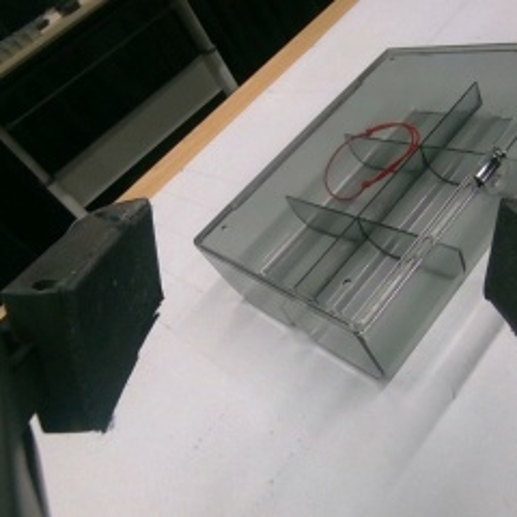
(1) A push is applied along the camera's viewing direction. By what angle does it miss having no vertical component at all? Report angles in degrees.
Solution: approx. 37 deg
